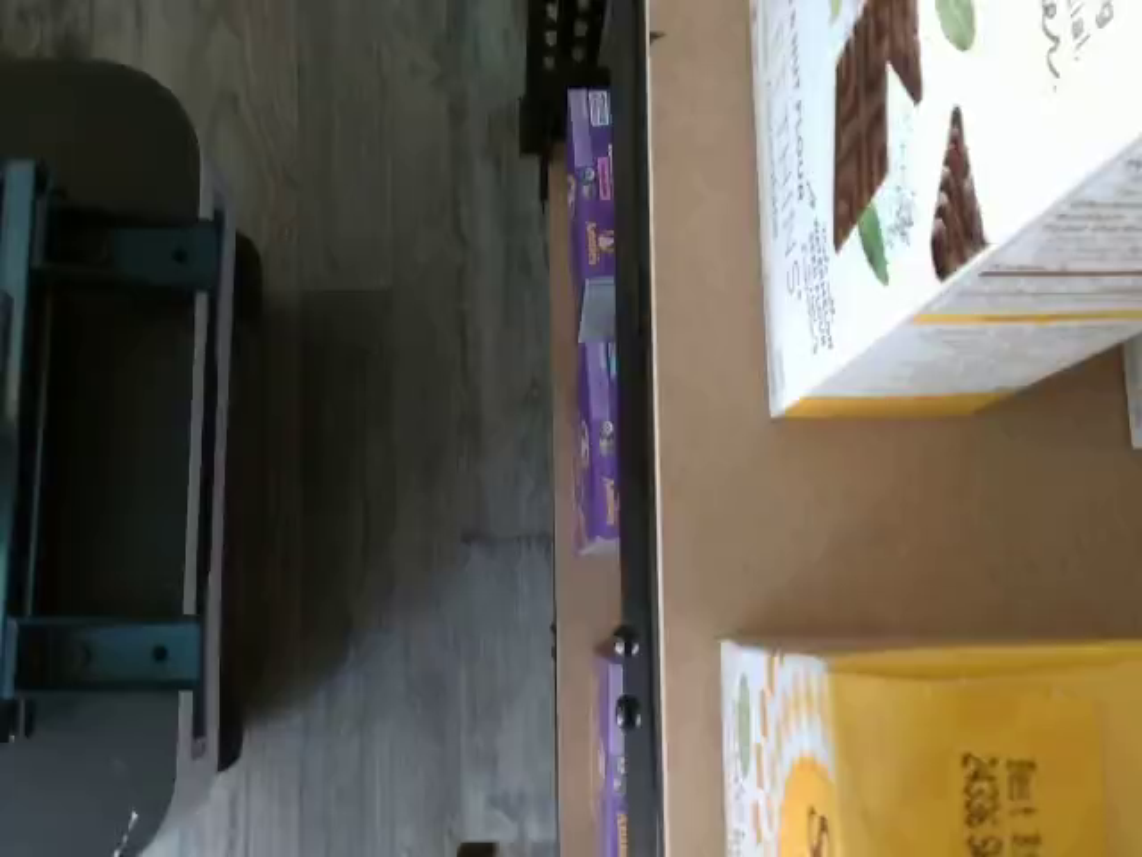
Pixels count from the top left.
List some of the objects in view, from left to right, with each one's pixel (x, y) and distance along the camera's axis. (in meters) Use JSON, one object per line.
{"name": "purple box", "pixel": [589, 120], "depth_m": 0.771}
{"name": "purple box", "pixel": [598, 459], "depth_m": 0.737}
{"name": "purple box", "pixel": [611, 793], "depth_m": 0.709}
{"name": "white cardboard box", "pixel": [951, 190], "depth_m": 0.158}

